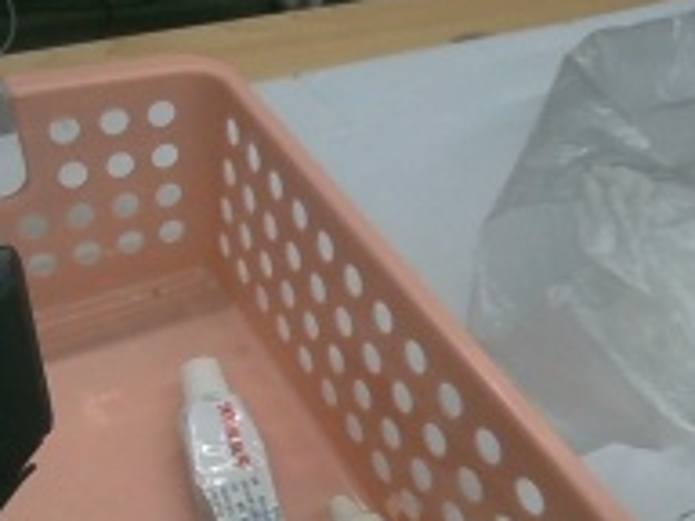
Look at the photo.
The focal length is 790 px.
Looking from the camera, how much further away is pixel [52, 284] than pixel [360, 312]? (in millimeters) 59 mm behind.
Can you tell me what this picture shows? A perforated plastic basket holding a small tube sits on a pale surface, with a crumpled translucent plastic bag beside it and dark gripper parts at the left edge.
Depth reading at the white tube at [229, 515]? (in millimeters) Its depth is about 211 mm.
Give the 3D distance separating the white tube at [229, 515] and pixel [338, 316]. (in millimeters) Estimated: 62 mm.
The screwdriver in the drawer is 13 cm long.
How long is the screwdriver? The screwdriver is 13 cm long.
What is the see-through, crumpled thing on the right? A plastic bag
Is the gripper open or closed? Can't tell from this view
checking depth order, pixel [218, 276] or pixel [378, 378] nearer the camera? Pixel [378, 378] is nearer the lens.
